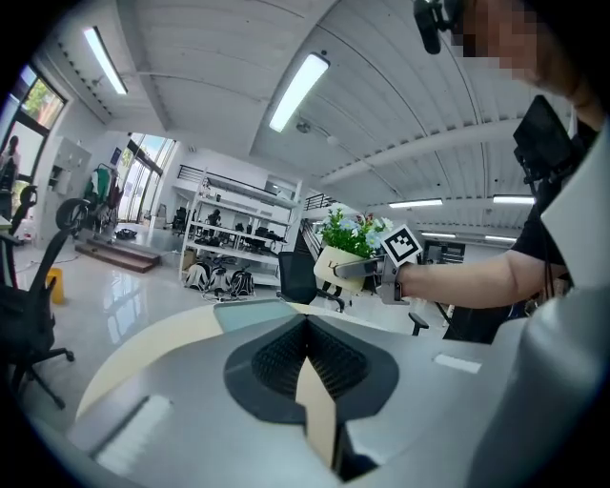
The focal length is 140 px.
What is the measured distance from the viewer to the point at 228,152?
8.477 feet

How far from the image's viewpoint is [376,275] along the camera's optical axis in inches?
11.41

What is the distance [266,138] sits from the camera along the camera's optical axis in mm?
2350

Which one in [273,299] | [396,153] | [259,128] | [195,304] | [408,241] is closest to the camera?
[408,241]

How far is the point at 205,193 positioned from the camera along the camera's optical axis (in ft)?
6.832

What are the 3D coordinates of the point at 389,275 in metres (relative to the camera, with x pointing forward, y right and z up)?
(0.266, 0.174, -0.067)

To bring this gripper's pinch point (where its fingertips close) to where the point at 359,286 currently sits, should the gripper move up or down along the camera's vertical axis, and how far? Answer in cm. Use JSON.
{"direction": "down", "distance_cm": 4.1}

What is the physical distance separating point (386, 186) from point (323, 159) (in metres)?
1.597

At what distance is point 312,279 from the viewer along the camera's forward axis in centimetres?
142.0

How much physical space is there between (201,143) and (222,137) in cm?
47.8

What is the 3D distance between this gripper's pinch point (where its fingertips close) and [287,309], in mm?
581

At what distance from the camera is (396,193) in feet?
10.151

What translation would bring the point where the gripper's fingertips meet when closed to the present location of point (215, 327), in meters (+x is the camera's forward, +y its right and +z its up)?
(0.262, -0.283, -0.209)

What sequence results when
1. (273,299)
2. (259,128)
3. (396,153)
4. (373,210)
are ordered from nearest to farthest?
(273,299), (396,153), (259,128), (373,210)

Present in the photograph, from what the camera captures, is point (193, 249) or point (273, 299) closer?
point (273, 299)

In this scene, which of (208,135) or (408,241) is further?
(208,135)

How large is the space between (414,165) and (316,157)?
1.852 m

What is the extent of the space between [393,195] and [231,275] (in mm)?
4081

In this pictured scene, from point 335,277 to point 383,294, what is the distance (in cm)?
11.0

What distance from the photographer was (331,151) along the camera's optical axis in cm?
237.0

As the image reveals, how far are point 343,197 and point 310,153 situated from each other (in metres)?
1.793

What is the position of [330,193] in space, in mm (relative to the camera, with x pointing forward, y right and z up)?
(3810, 722, 1363)

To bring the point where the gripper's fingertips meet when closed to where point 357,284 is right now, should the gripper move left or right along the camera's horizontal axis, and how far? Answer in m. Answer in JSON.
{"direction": "right", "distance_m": 0.111}

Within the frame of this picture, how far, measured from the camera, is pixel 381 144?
5.971ft

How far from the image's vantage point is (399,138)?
1.570m

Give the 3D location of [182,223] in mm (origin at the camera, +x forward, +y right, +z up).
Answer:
(4421, -4523, 745)

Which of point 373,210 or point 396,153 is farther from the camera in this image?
point 373,210
